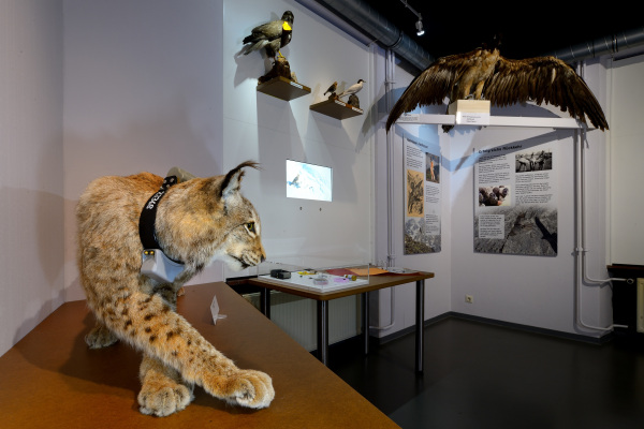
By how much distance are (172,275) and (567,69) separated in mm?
3588

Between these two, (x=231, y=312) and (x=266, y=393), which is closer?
(x=266, y=393)

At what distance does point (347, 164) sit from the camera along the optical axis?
10.8 feet

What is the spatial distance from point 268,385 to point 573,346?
4228mm

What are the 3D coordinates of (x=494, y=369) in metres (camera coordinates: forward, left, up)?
(2.83, -1.61, -1.45)

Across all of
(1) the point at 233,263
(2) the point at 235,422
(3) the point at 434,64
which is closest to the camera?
(2) the point at 235,422

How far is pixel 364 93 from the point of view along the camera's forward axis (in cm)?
351

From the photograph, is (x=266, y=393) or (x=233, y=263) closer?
(x=266, y=393)

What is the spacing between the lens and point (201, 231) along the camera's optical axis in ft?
2.24

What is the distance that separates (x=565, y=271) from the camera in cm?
372

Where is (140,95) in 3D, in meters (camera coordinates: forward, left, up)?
(1.69, 1.01, 0.66)

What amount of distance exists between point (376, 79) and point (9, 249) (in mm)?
3574

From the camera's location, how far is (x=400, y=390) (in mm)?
2449

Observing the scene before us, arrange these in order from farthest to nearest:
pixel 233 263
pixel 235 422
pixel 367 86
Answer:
pixel 367 86
pixel 233 263
pixel 235 422

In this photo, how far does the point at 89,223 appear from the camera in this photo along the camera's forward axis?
708mm

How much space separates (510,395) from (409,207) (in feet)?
7.04

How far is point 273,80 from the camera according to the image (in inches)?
92.7

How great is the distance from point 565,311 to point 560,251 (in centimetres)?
73

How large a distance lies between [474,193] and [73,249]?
4.59 metres

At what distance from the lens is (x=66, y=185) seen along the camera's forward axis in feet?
4.70

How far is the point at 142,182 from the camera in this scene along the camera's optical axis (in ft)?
2.98

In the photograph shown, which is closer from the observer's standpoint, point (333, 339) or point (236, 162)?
point (236, 162)

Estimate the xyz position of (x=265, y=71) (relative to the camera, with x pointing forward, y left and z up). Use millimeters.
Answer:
(2592, 481, 1223)
